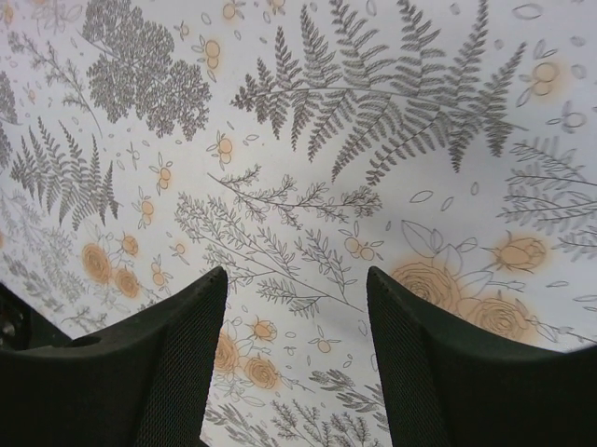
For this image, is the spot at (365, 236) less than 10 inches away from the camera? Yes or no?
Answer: Yes
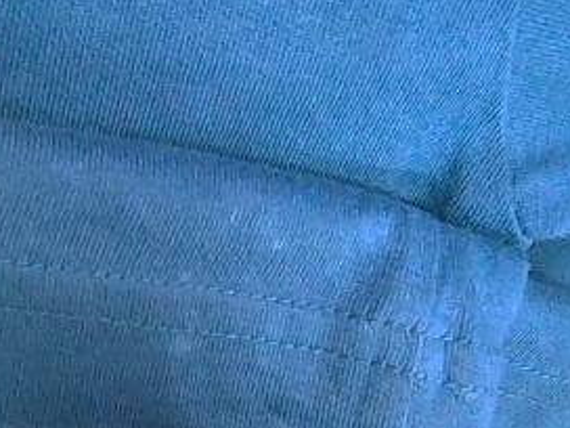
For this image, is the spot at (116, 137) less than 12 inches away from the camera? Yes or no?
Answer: Yes
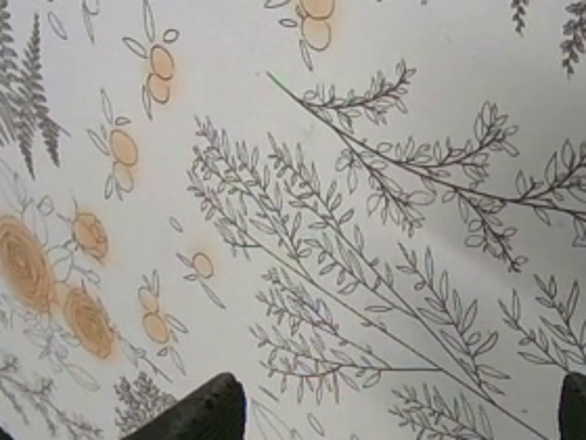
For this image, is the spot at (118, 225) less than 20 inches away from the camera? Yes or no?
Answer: Yes
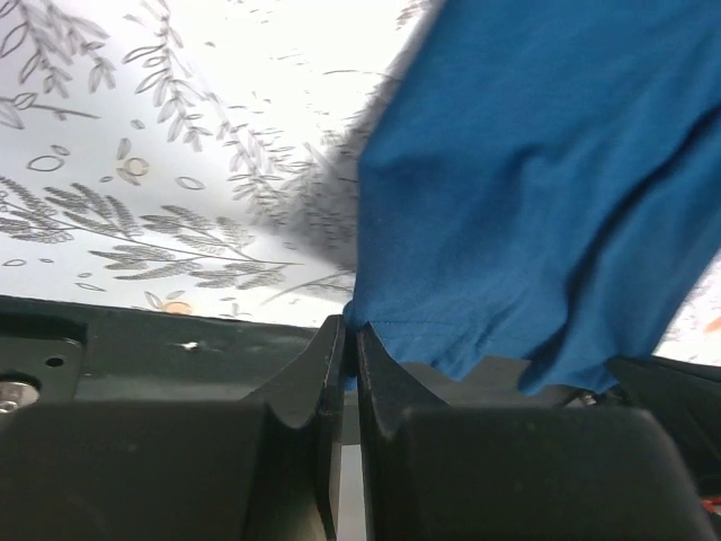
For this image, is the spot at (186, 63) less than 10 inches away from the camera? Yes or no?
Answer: Yes
